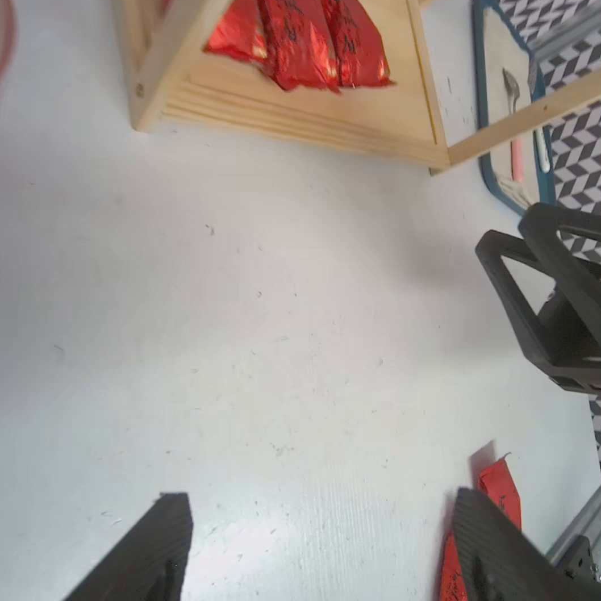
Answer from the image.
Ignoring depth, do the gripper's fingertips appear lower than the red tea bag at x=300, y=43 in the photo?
yes
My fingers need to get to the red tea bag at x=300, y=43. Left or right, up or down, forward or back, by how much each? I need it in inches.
left by 0in, up by 4in, forward by 9in
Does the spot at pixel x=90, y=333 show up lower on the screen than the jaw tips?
no
